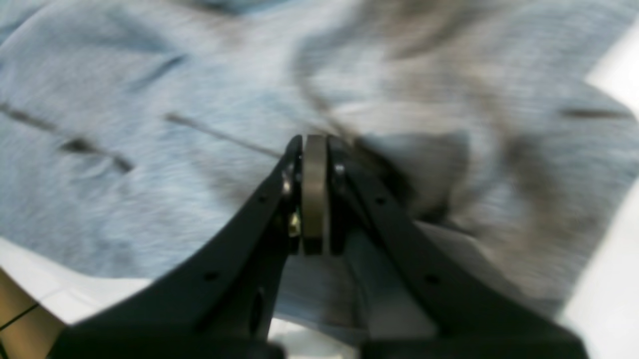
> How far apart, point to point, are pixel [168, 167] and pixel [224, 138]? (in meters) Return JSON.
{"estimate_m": 0.042}
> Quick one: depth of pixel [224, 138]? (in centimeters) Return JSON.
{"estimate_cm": 15.3}
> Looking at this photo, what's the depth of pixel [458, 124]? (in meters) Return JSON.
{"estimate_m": 0.118}
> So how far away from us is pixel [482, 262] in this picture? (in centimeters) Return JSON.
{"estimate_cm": 12.7}
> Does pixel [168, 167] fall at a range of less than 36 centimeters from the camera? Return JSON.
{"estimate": true}
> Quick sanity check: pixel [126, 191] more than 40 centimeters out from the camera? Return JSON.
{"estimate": false}
